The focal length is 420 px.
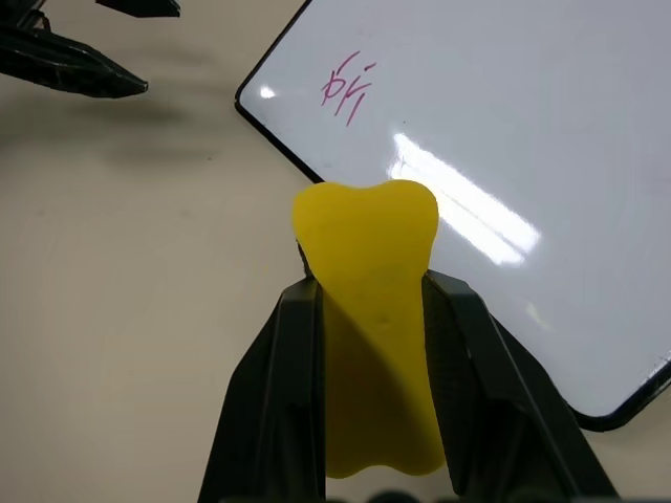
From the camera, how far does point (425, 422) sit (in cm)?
8.9

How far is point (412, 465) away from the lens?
8.9cm

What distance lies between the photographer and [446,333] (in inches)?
3.11

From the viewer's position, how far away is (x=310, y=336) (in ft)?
0.233

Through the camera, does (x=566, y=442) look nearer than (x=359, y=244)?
Yes

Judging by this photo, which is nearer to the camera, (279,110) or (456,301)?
(456,301)

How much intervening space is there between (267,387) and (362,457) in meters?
0.038

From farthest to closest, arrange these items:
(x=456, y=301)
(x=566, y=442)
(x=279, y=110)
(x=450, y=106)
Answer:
1. (x=279, y=110)
2. (x=450, y=106)
3. (x=456, y=301)
4. (x=566, y=442)

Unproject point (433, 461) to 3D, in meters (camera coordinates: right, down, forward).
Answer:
(0.022, 0.046, 0.089)

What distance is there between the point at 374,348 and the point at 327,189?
3.8cm

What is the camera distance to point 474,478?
0.069 metres

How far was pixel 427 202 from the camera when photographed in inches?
3.78

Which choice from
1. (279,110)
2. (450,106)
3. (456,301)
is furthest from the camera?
(279,110)

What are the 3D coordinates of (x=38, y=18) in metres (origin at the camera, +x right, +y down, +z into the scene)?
(-0.157, -0.126, 0.220)

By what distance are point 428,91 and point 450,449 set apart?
175 millimetres

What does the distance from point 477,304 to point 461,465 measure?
29 mm

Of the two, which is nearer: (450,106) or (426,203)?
(426,203)

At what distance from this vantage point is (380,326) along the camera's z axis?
0.304 feet

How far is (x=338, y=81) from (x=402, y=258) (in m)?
0.170

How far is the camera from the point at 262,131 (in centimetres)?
25.4

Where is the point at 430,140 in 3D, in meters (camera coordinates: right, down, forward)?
(0.048, -0.053, 0.198)

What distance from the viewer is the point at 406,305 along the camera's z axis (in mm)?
94
